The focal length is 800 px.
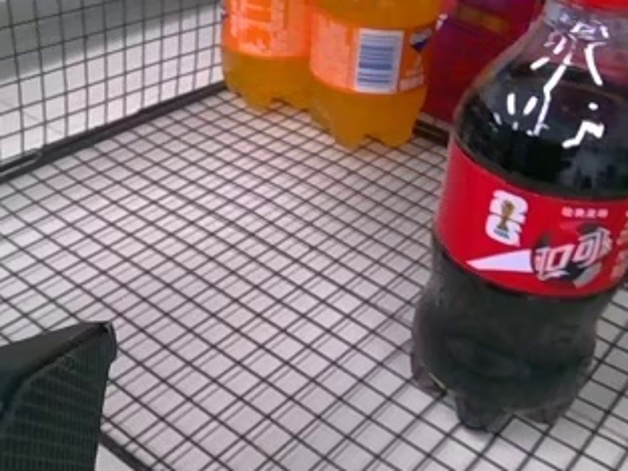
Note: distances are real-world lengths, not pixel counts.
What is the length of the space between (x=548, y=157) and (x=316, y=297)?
129mm

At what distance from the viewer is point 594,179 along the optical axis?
21.2cm

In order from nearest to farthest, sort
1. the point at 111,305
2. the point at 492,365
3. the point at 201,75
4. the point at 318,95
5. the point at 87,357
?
the point at 87,357, the point at 492,365, the point at 111,305, the point at 318,95, the point at 201,75

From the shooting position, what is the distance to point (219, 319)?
29.9 centimetres

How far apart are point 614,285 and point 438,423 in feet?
0.24

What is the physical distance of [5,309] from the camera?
292mm

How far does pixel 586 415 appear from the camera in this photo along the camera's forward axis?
27.5 cm

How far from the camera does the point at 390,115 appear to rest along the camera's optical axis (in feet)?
1.32

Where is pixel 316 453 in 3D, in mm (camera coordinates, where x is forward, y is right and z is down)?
(250, 1, 71)

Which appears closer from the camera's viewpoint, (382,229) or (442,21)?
(382,229)

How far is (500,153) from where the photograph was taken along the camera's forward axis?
8.57 inches

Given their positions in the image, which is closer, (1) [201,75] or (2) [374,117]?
(2) [374,117]

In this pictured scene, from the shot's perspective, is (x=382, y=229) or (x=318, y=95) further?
(x=318, y=95)

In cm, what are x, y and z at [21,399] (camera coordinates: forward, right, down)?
(7.0, -2.7, 1.5)

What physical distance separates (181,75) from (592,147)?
12.42 inches

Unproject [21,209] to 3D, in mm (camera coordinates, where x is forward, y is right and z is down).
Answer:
(347, -128, -11)

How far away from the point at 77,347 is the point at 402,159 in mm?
338

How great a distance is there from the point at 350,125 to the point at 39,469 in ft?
1.12

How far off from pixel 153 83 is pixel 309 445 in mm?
279

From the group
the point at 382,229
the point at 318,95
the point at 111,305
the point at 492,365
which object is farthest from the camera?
the point at 318,95

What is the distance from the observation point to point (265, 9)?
409mm

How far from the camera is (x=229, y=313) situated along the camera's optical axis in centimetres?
30.3

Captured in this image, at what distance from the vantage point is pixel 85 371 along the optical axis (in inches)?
3.42
